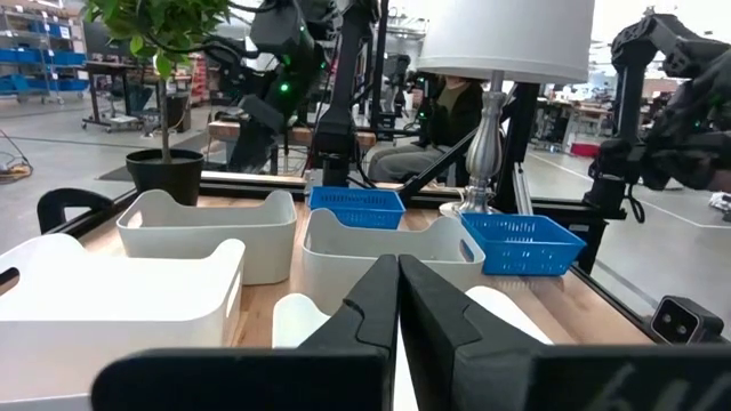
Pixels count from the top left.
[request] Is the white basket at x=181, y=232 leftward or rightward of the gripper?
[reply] left
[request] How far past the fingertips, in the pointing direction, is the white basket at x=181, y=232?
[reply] 11.2 inches
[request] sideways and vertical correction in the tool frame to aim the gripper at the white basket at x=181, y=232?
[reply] left: 8.8 inches / down: 4.4 inches
